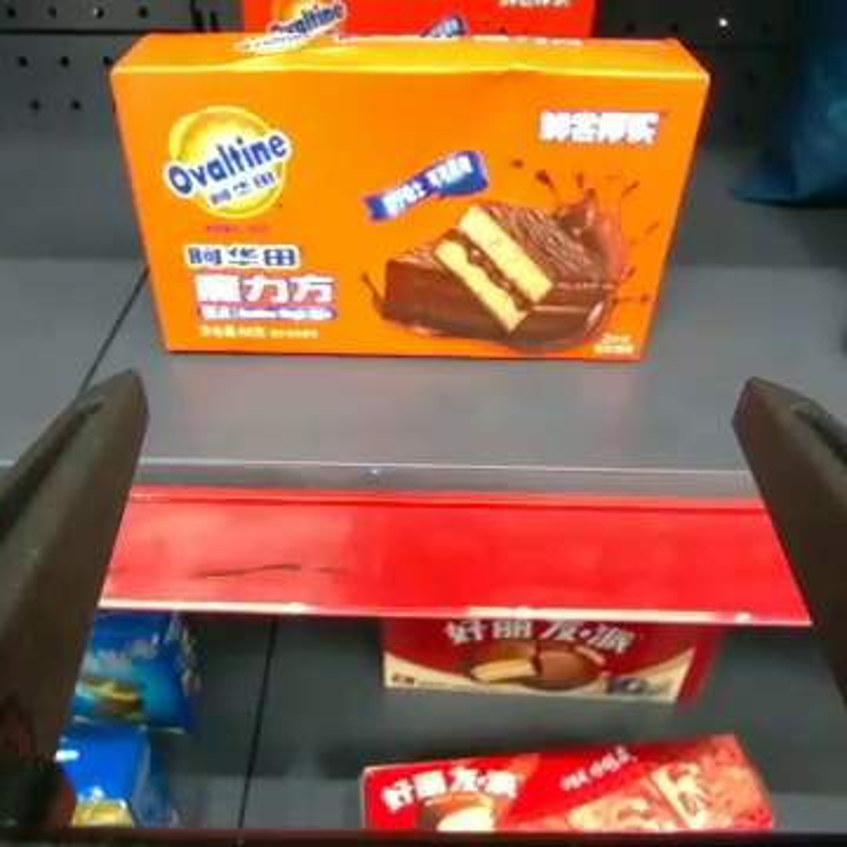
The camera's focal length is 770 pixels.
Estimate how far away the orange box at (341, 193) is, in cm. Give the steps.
True size ≈ 17.0 cm
Endpoints: (133, 190), (678, 200)
Size in pixels = √((678 − 133)² + (200 − 190)²) = 545 px
Depth = focal length × true size / size in pixels = 770 × 17.0 / 545 = 24.0 cm
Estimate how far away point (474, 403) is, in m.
0.26
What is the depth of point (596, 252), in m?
0.25
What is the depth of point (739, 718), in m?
0.60
